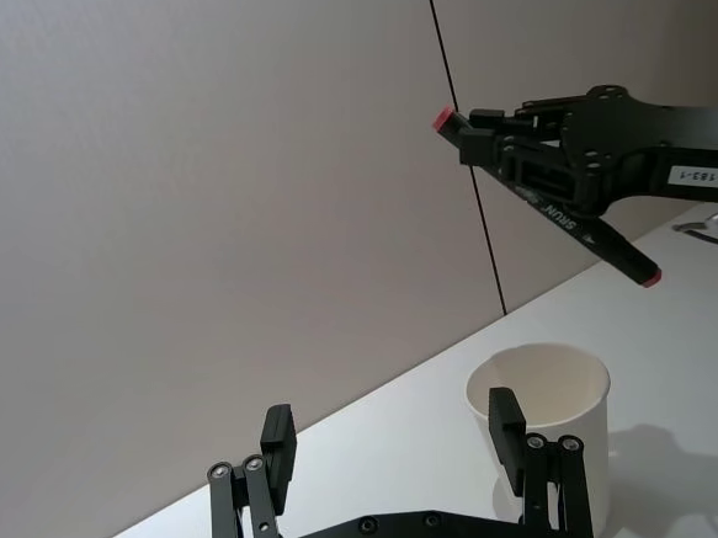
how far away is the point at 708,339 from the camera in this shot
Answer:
45.5 cm
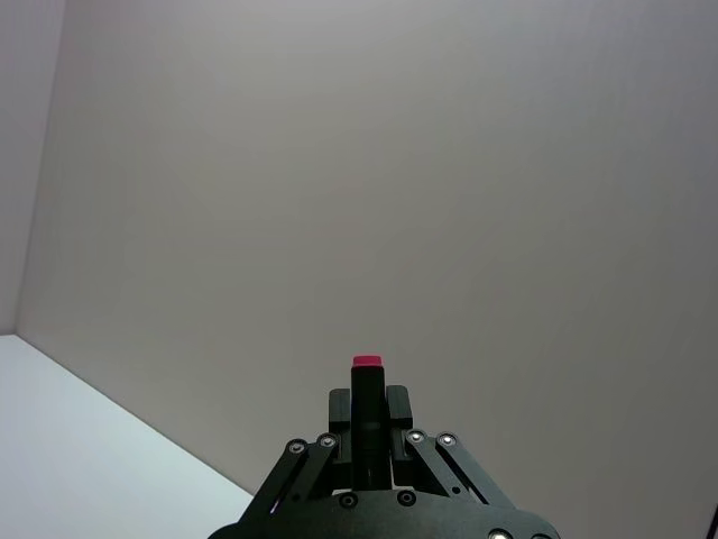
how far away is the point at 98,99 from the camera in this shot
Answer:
63.8 cm
